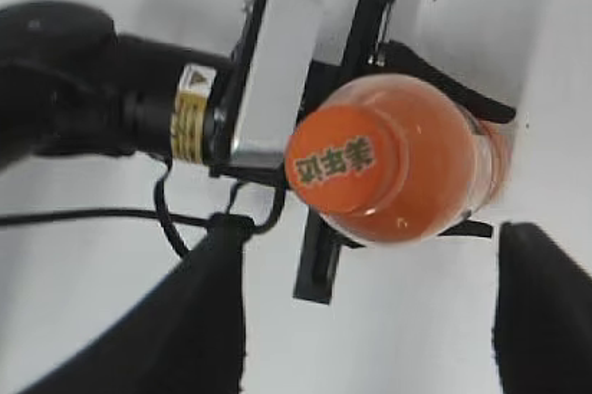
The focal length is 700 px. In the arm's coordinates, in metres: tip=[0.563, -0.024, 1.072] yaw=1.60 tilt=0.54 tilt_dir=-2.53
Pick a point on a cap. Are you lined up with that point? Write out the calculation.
Cap: pixel (341, 163)
Spot straight below the gripper: (525, 186)
Offset right in the picture ≈ -0.027 m
Offset up in the picture ≈ 0.019 m
Picture right, in the arm's axes = (cos(yaw), sin(yaw)) = (cos(1.60), sin(1.60)) = (-0.029, 1.000)
Picture up, in the arm's axes = (-sin(yaw), cos(yaw)) = (-1.000, -0.029)
Move = offset right × picture right + offset up × picture up = -0.027 × (-0.029, 1.000) + 0.019 × (-1.000, -0.029) = (-0.018, -0.028) m
New position = tip + move = (0.563, -0.024) + (-0.018, -0.028) = (0.545, -0.052) m
Distance to move = √((-0.018)² + (-0.028)²) = 0.033 m
Lined up (within 0.02 m)? 0.033 ≥ 0.02, so no
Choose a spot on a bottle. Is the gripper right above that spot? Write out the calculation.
Bottle: pixel (454, 166)
Spot straight below the gripper: (525, 186)
Offset right in the picture ≈ -0.005 m
Offset up in the picture ≈ 0.017 m
Picture right, in the arm's axes = (cos(yaw), sin(yaw)) = (cos(1.60), sin(1.60)) = (-0.029, 1.000)
Picture up, in the arm's axes = (-sin(yaw), cos(yaw)) = (-1.000, -0.029)
Move = offset right × picture right + offset up × picture up = -0.005 × (-0.029, 1.000) + 0.017 × (-1.000, -0.029) = (-0.017, -0.005) m
New position = tip + move = (0.563, -0.024) + (-0.017, -0.005) = (0.546, -0.029) m
Distance to move = √((-0.017)² + (-0.005)²) = 0.018 m
Lined up (within 0.02 m)? 0.018 < 0.02, so yes
